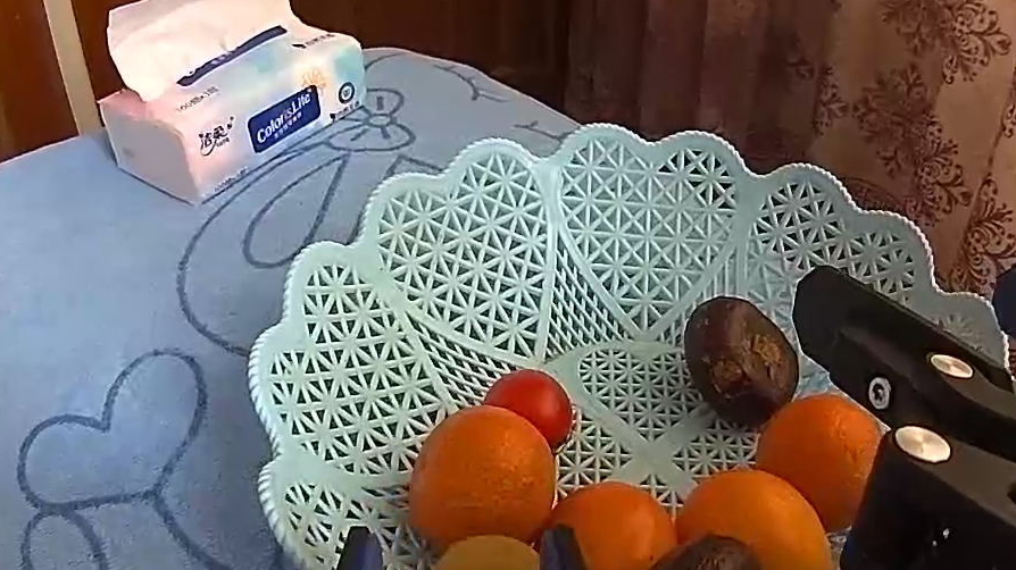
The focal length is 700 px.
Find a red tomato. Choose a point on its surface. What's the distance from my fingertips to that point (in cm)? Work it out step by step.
Where the fingertips would meet: pixel (459, 549), depth ~ 13.1 cm
Red tomato: pixel (526, 391), depth ~ 19.6 cm
Ahead = object depth - fingertip depth = 19.6 - 13.1 = 6.5 cm
Right of the fingertips ~ 1.9 cm
Down from the fingertips ~ -2.8 cm
Distance = sqrt(ahead**2 + right**2 + down**2) = sqrt(6.5**2 + 1.9**2 + (-2.8)**2) = 7.3 cm
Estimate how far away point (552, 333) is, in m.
0.24
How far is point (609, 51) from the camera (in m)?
0.84
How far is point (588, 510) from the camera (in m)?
0.16
